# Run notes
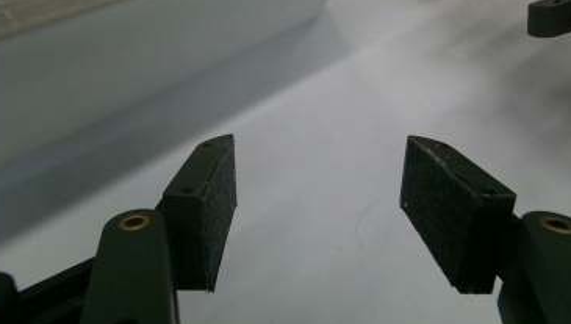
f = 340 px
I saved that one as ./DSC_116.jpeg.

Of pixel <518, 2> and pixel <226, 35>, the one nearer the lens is pixel <226, 35>.
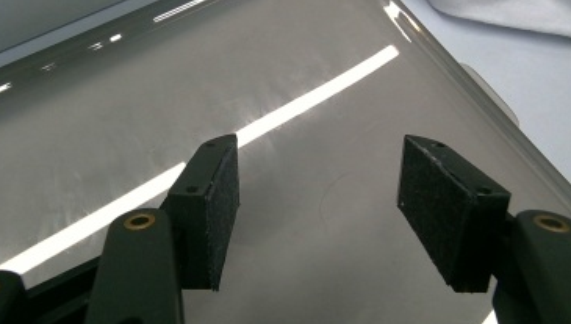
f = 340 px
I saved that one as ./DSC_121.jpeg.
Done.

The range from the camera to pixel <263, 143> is 5.3 in.
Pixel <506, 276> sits 2.5 in from the camera.
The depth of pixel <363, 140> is 5.6 in.
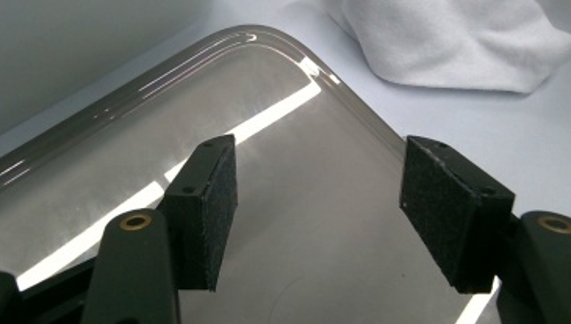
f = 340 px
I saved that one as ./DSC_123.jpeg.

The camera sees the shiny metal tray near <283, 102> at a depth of 6.2 in.
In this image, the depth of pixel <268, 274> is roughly 5.1 in.
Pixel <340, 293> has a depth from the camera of 5.2 in.
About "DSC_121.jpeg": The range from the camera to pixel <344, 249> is 5.0 in.
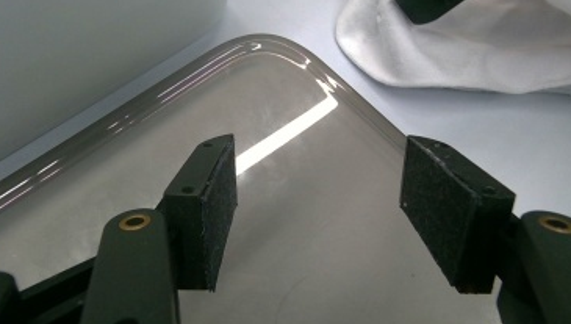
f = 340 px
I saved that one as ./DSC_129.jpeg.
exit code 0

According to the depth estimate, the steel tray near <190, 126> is 5.9 in from the camera.
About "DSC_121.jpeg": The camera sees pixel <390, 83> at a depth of 6.1 in.
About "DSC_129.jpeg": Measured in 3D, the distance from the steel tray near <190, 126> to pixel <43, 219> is 2.6 in.
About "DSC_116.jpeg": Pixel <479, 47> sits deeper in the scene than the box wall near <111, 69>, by 5.0 in.
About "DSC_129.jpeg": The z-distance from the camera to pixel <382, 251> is 5.5 in.
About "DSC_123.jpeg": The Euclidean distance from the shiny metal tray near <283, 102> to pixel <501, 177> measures 4.6 in.
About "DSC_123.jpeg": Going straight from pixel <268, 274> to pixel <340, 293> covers 1.1 in.
